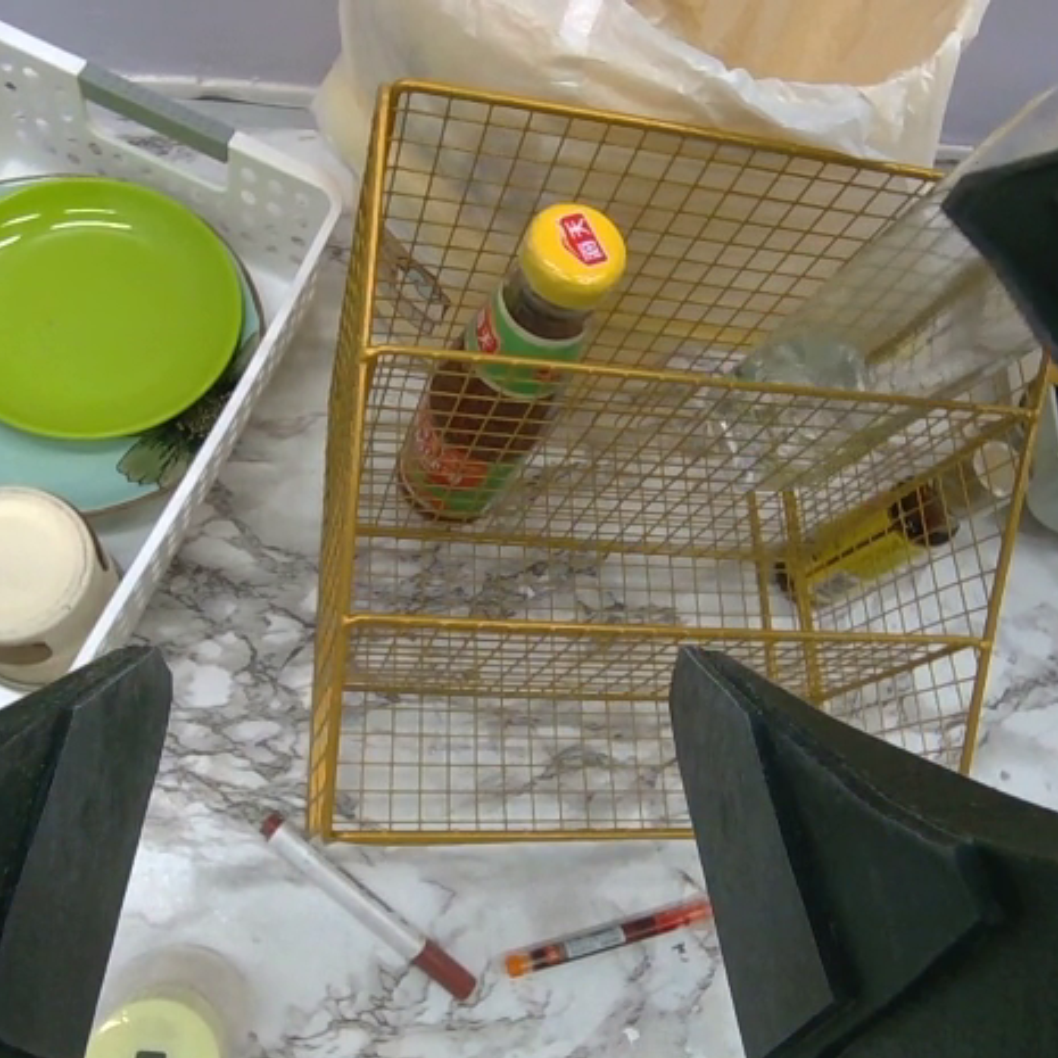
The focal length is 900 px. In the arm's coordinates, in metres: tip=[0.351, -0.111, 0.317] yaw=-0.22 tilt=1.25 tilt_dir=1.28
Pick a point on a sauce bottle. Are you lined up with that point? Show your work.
Sauce bottle: at (483, 415)
Where the gripper would land, going straight down: (328, 791)
Gap right in the picture: about 0.049 m
Gap up in the picture: about 0.138 m
Picture right, in the arm's axes = (cos(yaw), sin(yaw)) = (cos(-0.22), sin(-0.22)) = (0.976, -0.218)
Picture up, in the arm's axes = (-sin(yaw), cos(yaw)) = (0.218, 0.976)
Move = gap right * picture right + gap up * picture up = 0.049 * (0.976, -0.218) + 0.138 * (0.218, 0.976) = (0.078, 0.124) m
New position = tip + move = (0.351, -0.111) + (0.078, 0.124) = (0.429, 0.013) m
Distance to move = sqrt(0.078^2 + 0.124^2) = 0.146 m
Lined up (within 0.02 m)? 0.146 >= 0.02, so no
